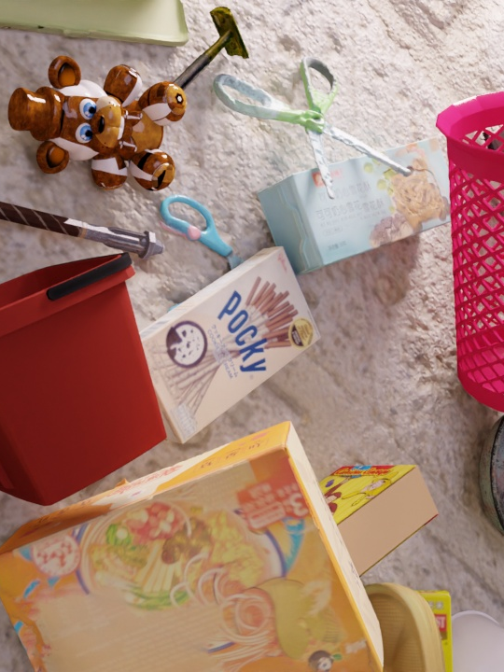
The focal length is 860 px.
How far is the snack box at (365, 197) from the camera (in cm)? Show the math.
Opposite edges: (270, 233), (448, 172)
True size across the view ≈ 15.5 cm
Size in the image = √((448 - 270)² + (233 - 172)²) = 188 px
Depth = focal length · true size / size in the image = 860 · 15.5 / 188 = 70.9 cm
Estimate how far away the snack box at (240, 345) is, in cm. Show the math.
Opposite edges: (154, 391), (299, 285)
True size across the view ≈ 13.2 cm
Size in the image = √((299 - 154)² + (391 - 285)²) = 180 px
Depth = focal length · true size / size in the image = 860 · 13.2 / 180 = 63.1 cm
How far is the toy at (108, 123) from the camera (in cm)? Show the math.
Opposite edges: (8, 111), (185, 111)
True size across the view ≈ 12.2 cm
Size in the image = 185 - 8 = 177 px
Depth = focal length · true size / size in the image = 860 · 12.2 / 177 = 59.3 cm
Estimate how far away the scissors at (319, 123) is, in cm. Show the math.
Opposite edges: (214, 79), (412, 172)
True size across the view ≈ 17.2 cm
Size in the image = √((412 - 214)² + (172 - 79)²) = 219 px
Depth = focal length · true size / size in the image = 860 · 17.2 / 219 = 67.5 cm
